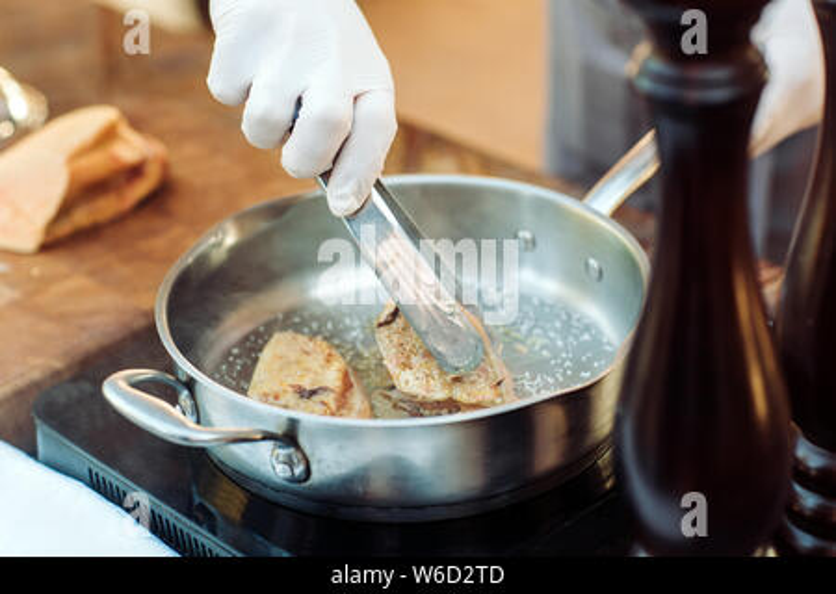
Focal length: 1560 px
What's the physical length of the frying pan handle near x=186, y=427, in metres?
0.111 m
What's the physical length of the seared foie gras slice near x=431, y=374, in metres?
0.085 m
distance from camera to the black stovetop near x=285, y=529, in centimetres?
81.0 cm
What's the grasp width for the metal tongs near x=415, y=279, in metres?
0.034 m
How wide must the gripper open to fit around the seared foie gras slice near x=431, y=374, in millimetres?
54 mm
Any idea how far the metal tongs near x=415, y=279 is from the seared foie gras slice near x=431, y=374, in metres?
0.056 m
